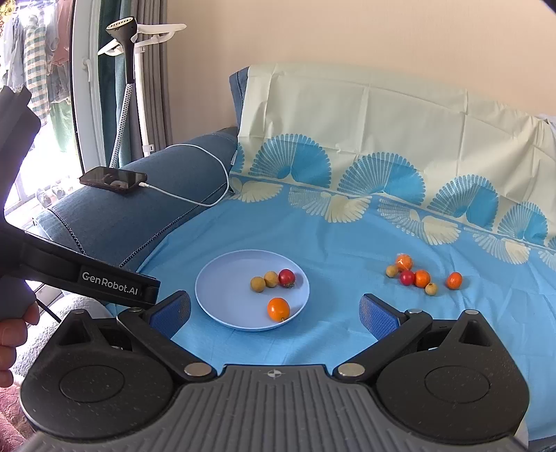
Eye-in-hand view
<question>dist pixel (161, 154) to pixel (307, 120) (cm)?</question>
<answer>Around 43.1 centimeters</answer>
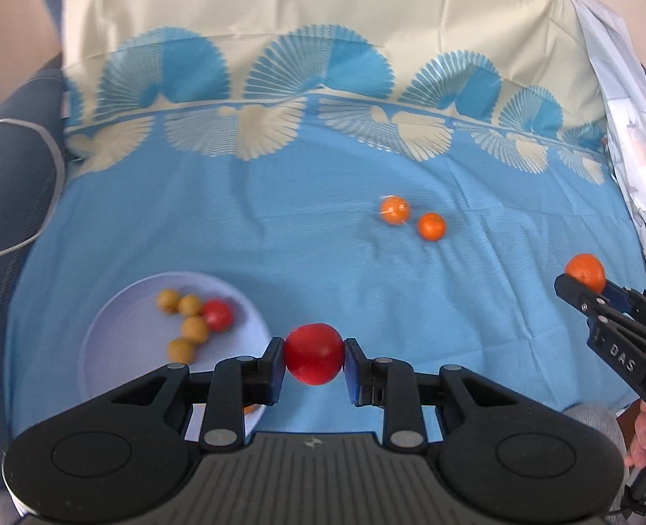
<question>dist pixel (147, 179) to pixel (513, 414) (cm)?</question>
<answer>Around 48.4 centimeters</answer>
